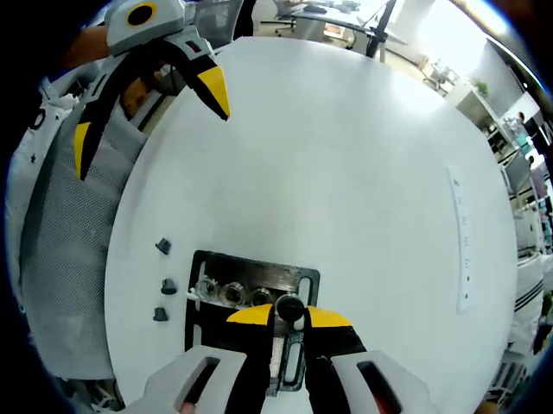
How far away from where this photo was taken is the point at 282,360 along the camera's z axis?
0.138 m

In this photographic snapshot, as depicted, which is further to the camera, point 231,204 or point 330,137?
point 330,137

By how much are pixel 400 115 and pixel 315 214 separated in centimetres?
31.7

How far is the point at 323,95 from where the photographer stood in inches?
10.80

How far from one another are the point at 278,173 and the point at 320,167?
5.5cm

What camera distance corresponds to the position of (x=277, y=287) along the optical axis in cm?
13.8

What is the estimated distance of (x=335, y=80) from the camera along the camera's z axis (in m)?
0.297

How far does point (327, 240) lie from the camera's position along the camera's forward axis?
200 mm

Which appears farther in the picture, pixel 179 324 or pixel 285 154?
pixel 285 154

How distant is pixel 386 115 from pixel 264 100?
237mm

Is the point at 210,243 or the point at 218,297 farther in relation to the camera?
the point at 210,243

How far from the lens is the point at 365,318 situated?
176 millimetres

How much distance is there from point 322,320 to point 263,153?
20.4 centimetres

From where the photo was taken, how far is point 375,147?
24.8 cm

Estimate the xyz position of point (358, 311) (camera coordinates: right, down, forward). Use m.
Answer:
(0.083, 0.106, 0.179)

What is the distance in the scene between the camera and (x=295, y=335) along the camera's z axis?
16.1 centimetres

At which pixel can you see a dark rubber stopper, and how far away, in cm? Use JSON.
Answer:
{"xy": [289, 305], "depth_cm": 11.4}

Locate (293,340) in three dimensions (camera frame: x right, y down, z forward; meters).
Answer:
(0.009, 0.125, 0.160)

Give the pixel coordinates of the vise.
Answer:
(208, 322)
